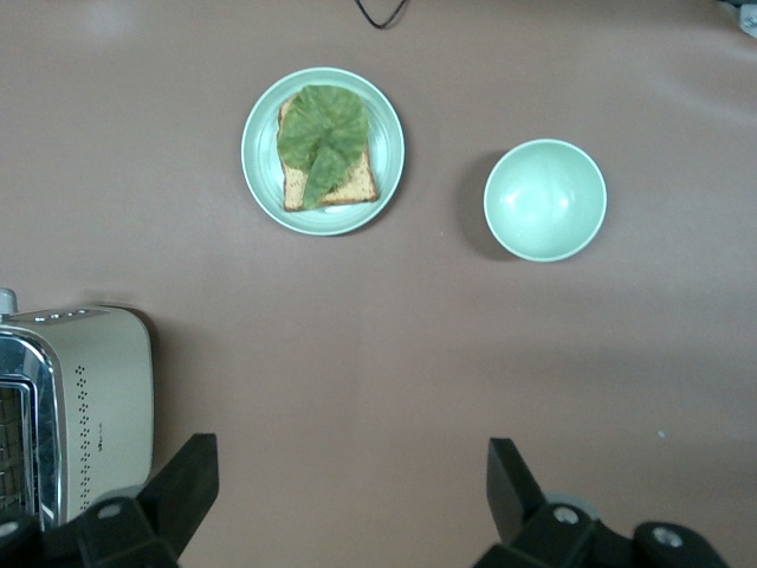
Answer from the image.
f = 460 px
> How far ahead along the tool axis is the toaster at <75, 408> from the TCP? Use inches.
11.3 in
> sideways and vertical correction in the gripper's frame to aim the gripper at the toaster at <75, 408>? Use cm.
Left by 30.0 cm, down by 8.4 cm
